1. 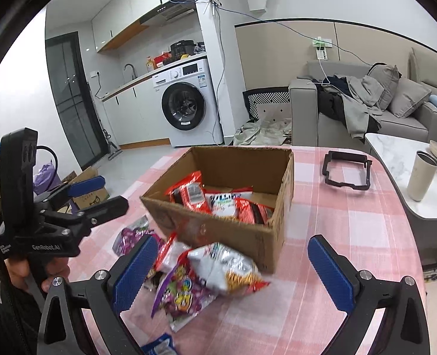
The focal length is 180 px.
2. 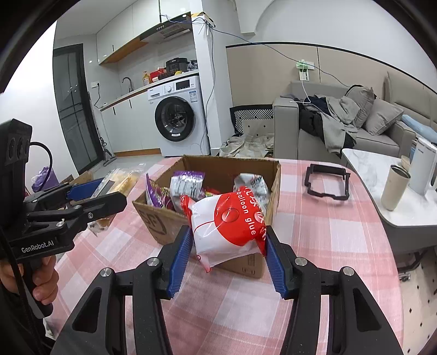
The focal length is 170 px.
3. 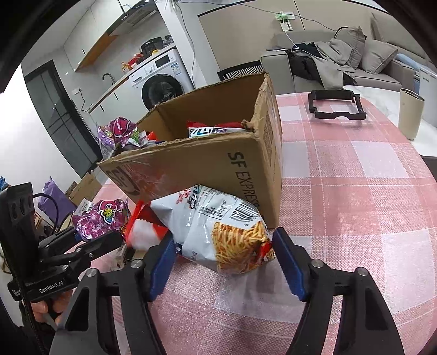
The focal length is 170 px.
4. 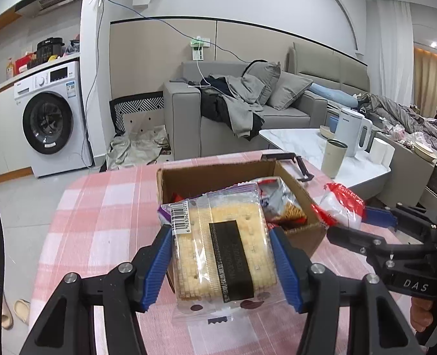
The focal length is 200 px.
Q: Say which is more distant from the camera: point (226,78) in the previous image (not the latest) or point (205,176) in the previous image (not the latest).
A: point (226,78) in the previous image (not the latest)
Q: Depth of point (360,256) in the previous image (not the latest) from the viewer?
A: 107 mm
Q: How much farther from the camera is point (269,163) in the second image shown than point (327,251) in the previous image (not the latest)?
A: 170 mm
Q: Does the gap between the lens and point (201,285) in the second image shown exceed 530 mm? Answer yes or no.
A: no
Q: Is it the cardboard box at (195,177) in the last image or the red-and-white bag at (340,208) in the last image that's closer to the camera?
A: the red-and-white bag
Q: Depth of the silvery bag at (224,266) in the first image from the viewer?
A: 192 mm
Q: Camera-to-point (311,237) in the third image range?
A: 141 mm
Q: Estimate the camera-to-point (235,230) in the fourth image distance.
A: 122 mm
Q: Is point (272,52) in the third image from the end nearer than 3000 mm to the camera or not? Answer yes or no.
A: yes
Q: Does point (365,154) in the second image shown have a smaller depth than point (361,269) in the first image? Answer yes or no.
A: no
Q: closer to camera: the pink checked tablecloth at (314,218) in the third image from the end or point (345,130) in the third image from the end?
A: the pink checked tablecloth at (314,218) in the third image from the end
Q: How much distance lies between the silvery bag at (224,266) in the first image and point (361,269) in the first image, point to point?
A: 208 mm
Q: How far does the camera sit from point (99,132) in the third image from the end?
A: 2320 mm
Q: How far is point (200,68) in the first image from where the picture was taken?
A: 1590 mm
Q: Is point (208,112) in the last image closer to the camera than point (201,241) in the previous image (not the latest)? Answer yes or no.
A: no
